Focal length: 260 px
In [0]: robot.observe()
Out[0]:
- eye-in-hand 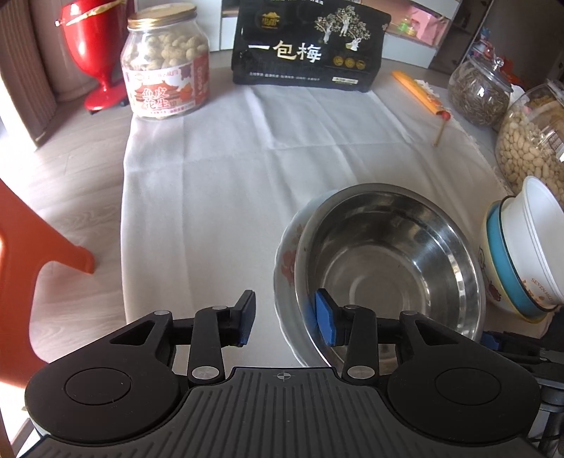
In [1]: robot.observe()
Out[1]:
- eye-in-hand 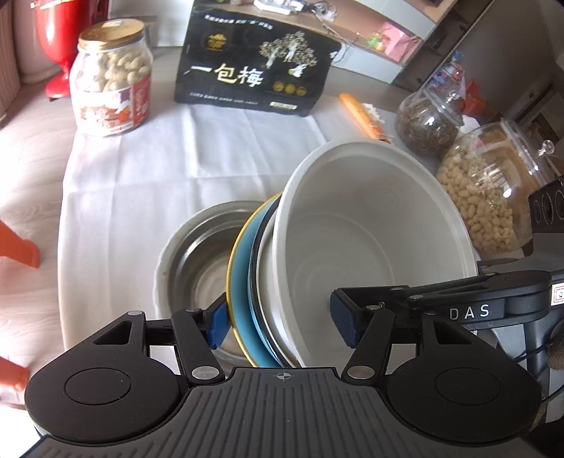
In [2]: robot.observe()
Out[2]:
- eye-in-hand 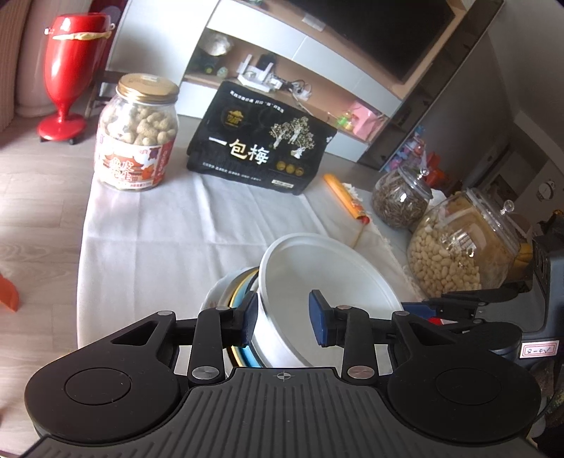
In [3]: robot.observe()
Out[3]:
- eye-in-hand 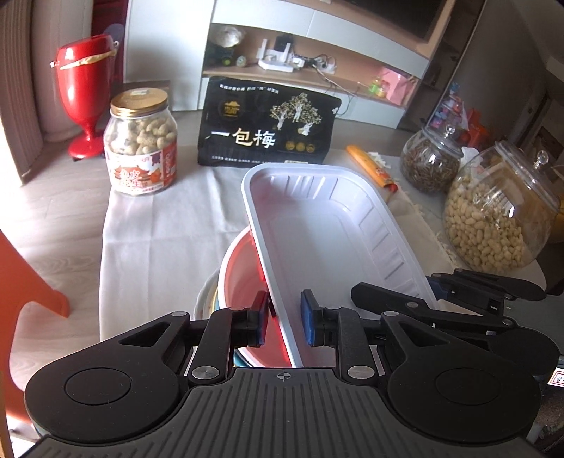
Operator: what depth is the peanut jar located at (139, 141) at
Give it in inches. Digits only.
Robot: 12.3
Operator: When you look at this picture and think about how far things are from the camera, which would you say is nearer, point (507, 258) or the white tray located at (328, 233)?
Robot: white tray located at (328, 233)
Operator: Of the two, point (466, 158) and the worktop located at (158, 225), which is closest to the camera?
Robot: worktop located at (158, 225)
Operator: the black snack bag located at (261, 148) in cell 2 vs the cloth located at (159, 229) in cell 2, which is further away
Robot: black snack bag
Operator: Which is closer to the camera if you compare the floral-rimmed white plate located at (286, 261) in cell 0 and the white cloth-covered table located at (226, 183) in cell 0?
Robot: floral-rimmed white plate
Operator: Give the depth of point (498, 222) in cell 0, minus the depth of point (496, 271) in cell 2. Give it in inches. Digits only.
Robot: -10.0
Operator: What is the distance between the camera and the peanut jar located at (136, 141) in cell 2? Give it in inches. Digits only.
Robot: 11.1
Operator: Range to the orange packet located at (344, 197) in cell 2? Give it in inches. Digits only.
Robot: 25.0
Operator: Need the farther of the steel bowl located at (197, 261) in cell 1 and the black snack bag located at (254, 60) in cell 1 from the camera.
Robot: black snack bag
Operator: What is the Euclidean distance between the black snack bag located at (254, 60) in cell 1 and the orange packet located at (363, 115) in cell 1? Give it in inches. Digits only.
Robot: 11.5
